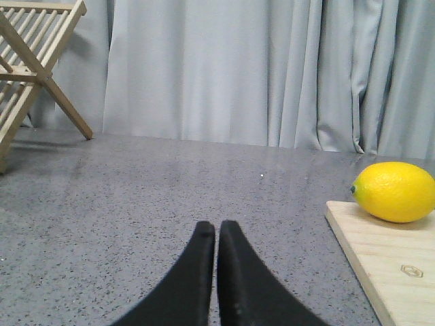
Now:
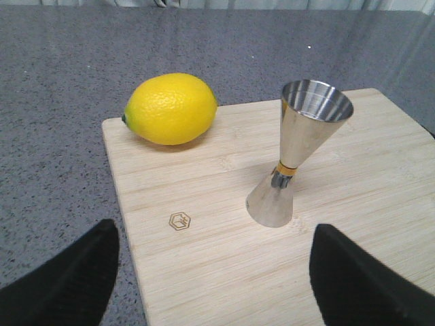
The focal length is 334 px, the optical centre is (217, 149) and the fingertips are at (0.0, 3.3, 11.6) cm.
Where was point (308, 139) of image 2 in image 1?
out of view
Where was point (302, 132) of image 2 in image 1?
out of view
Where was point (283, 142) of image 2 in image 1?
out of view
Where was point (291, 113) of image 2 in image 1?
out of view
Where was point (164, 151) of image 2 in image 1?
[385, 227]
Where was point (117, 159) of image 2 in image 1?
[343, 223]
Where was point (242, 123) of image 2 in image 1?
out of view
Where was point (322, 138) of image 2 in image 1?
out of view
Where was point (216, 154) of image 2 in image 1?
out of view
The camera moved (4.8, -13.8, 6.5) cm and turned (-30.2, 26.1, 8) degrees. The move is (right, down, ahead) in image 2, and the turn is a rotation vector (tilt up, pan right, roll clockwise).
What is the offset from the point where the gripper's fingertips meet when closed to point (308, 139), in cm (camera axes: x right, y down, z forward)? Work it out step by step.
Match in image 1: out of view, so can't triangulate
Depth by eye ≈ 21.4 cm
Right of the camera = (x - centre x) * depth / focal length = (308 - 217) * 21.4 / 334 = 5.8 cm
Down from the camera = (y - centre y) * depth / focal length = (139 - 149) * 21.4 / 334 = -0.6 cm
From the fingertips = (right, down, depth) - fingertips = (5.8, -0.6, 21.4) - (0.0, 3.3, 11.6) = (5.8, -3.9, 9.8) cm
Would the fingertips close on that exact spot? no
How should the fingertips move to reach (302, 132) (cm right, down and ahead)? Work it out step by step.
Match in image 1: out of view, so can't triangulate
Depth by eye ≈ 21.1 cm
Right of the camera = (x - centre x) * depth / focal length = (302 - 217) * 21.1 / 334 = 5.4 cm
Down from the camera = (y - centre y) * depth / focal length = (132 - 149) * 21.1 / 334 = -1.1 cm
From the fingertips = (right, down, depth) - fingertips = (5.4, -1.1, 21.1) - (0.0, 3.3, 11.6) = (5.4, -4.4, 9.5) cm
Would the fingertips close on that exact spot? no
